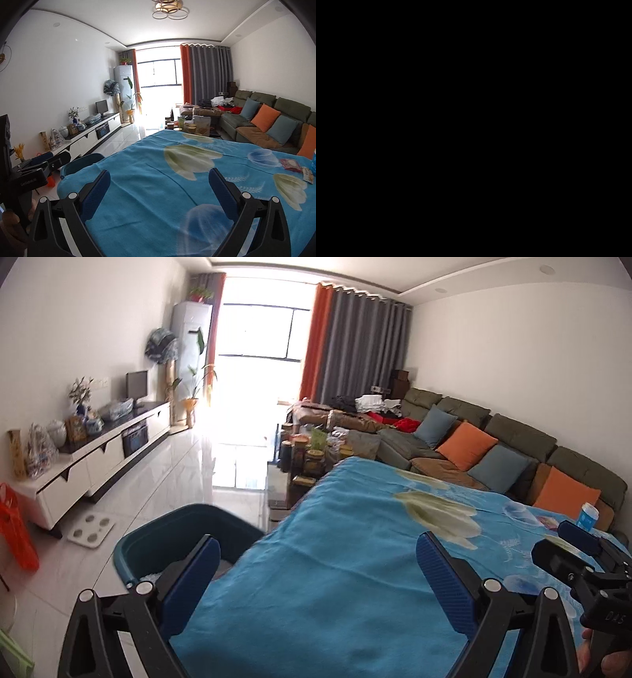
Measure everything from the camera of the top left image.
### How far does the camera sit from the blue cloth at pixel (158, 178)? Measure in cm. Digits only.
24.9

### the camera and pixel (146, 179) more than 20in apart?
no

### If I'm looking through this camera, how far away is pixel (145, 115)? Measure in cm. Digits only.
398.9

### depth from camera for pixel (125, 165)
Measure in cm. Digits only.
29.4

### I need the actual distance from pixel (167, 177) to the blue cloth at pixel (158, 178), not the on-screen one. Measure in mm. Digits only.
19

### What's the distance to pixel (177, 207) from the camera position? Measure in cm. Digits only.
17.6

